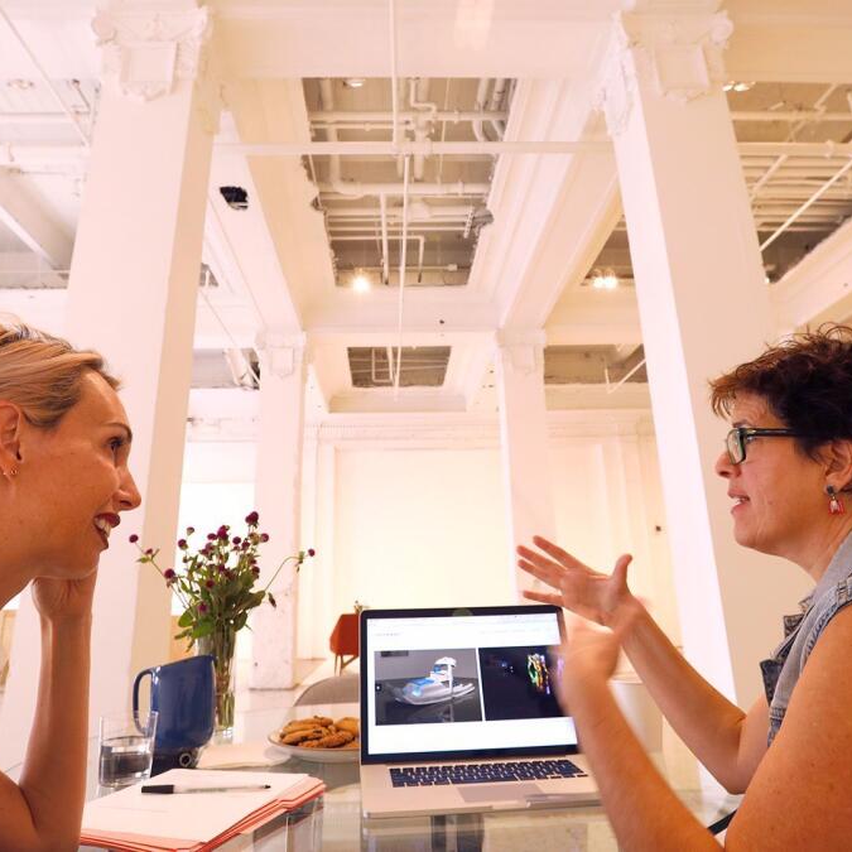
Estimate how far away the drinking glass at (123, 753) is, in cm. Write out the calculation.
Edge pixels: (130, 714), (129, 785)
Actual size across the view ≈ 14.1 cm
Size in the image = √((130 - 129)² + (785 - 714)²) = 71 px
Focal length ≈ 650 px
Depth = focal length × actual size / size in the image = 650 × 14.1 / 71 = 129.1 cm
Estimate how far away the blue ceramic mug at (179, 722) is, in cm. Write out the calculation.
Edge pixels: (173, 660), (173, 769)
Actual size across the view ≈ 23.1 cm
Size in the image = 769 - 660 = 109 px
Depth = focal length × actual size / size in the image = 650 × 23.1 / 109 = 137.8 cm
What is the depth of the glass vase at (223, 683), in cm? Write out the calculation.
Edge pixels: (222, 633), (218, 736)
Actual size across the view ≈ 26.2 cm
Size in the image = √((222 - 218)² + (736 - 633)²) = 103 px
Depth = focal length × actual size / size in the image = 650 × 26.2 / 103 = 165.3 cm
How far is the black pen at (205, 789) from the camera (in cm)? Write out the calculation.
Edge pixels: (140, 789), (270, 789)
Actual size across the view ≈ 23.0 cm
Size in the image = 270 - 140 = 130 px
Depth = focal length × actual size / size in the image = 650 × 23.0 / 130 = 115.0 cm
